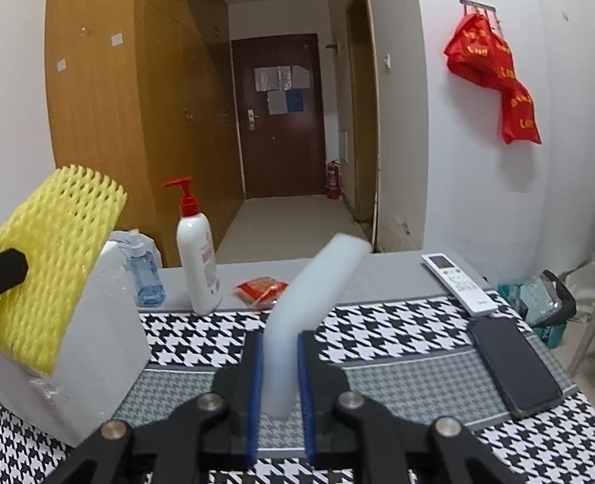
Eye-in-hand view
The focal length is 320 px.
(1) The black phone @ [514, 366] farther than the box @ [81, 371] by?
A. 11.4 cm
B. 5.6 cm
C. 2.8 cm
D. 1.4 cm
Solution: B. 5.6 cm
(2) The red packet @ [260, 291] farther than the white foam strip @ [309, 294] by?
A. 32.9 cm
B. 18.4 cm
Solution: A. 32.9 cm
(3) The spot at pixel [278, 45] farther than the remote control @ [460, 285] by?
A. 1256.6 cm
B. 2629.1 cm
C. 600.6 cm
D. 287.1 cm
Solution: D. 287.1 cm
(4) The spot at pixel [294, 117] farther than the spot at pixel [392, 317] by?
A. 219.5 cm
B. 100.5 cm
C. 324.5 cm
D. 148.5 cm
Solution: C. 324.5 cm
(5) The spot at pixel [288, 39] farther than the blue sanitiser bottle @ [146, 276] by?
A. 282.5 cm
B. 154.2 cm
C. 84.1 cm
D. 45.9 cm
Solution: A. 282.5 cm
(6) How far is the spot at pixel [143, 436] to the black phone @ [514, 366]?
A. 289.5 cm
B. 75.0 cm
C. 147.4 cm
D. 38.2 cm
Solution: D. 38.2 cm
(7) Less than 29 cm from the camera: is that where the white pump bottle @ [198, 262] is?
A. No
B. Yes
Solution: A. No
